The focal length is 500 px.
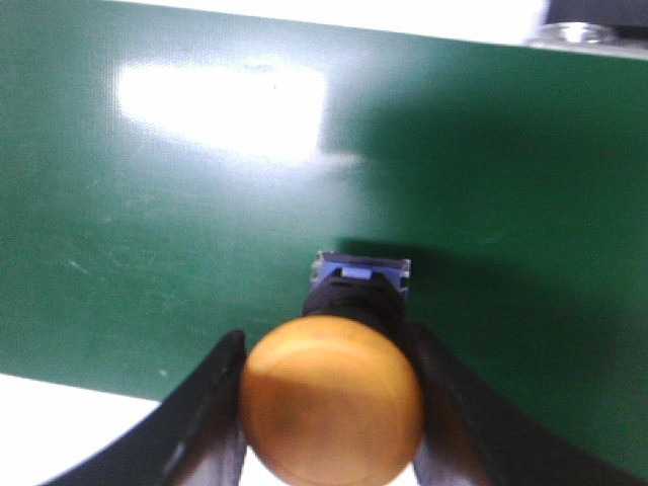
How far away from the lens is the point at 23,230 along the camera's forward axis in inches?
7.62

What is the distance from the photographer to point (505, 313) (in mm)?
178

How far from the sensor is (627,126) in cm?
16.3

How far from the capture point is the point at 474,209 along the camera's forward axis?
0.173 metres

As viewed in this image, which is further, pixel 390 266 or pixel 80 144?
pixel 80 144

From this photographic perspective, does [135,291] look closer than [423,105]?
No

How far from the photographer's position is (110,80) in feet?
0.586

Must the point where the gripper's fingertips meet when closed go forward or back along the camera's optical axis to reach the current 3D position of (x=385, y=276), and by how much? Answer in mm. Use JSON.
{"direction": "forward", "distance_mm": 25}

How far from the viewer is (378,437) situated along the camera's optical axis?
0.285ft

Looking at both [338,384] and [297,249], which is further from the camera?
[297,249]

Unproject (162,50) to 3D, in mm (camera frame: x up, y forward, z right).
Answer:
(63, 174, -55)

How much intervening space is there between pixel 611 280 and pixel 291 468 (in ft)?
0.447

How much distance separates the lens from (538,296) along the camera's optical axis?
0.176 metres

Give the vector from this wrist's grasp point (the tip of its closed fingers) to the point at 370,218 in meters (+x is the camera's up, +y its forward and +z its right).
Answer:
(0.037, 0.061, 0.014)

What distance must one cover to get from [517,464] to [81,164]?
0.175m

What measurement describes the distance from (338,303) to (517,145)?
92mm

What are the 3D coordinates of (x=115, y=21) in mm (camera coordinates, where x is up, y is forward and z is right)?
(73, 174, -71)

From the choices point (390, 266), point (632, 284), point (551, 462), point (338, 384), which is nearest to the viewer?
point (551, 462)

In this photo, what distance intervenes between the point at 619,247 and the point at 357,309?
0.109m

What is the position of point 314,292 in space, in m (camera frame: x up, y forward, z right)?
(-0.016, 0.131, -0.002)

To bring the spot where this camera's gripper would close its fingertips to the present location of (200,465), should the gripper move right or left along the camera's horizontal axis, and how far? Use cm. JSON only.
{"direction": "left", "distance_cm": 2.0}

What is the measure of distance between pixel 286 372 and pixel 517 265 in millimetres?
114

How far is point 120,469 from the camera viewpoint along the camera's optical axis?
65mm

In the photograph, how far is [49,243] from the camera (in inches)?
7.60

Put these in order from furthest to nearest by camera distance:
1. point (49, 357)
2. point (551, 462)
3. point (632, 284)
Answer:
point (49, 357), point (632, 284), point (551, 462)

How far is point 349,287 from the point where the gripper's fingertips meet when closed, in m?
0.021
